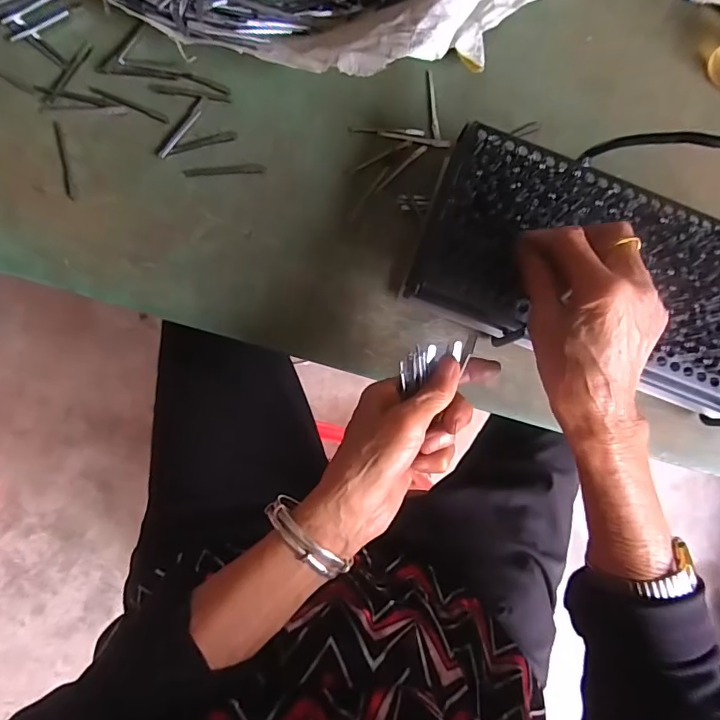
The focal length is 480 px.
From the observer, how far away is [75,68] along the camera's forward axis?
0.406 m

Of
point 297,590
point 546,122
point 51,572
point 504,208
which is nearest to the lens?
point 297,590

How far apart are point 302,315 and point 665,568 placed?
0.317 metres

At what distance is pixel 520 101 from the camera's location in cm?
45.9

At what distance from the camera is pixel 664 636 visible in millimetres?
295

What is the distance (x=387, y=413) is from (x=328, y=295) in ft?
0.519

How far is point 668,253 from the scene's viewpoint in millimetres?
369

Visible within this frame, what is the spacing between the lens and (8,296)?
3.062 feet

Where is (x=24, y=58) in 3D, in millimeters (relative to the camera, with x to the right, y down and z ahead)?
(-283, -254, 402)

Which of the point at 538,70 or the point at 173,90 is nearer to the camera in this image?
the point at 173,90

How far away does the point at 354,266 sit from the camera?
0.424 meters

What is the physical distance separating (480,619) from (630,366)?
0.796ft

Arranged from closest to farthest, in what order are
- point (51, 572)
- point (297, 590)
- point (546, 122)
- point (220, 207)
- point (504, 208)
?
1. point (297, 590)
2. point (504, 208)
3. point (220, 207)
4. point (546, 122)
5. point (51, 572)

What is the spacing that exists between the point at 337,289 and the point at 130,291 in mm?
175

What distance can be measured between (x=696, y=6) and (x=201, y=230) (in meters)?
0.544

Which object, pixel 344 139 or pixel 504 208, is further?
pixel 344 139

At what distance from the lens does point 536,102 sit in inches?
18.18

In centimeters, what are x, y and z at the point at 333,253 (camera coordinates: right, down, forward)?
(-2.3, -9.5, 42.2)

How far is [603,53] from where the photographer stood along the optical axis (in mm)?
476

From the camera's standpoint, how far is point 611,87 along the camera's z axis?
1.563ft

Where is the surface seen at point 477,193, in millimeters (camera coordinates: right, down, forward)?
(88, -125, 357)

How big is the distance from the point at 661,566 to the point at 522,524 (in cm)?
18.5

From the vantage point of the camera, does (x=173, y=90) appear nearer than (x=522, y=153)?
No
